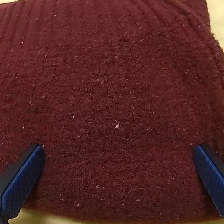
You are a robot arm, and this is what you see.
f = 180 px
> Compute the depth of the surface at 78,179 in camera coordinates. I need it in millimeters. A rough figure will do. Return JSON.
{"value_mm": 95}
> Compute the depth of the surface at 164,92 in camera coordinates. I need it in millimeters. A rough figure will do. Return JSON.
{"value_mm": 111}
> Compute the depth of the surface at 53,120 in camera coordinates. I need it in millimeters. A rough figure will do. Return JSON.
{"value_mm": 108}
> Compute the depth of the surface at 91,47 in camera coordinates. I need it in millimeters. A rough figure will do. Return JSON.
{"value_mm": 125}
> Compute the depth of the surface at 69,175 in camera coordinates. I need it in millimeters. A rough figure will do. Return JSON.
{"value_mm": 96}
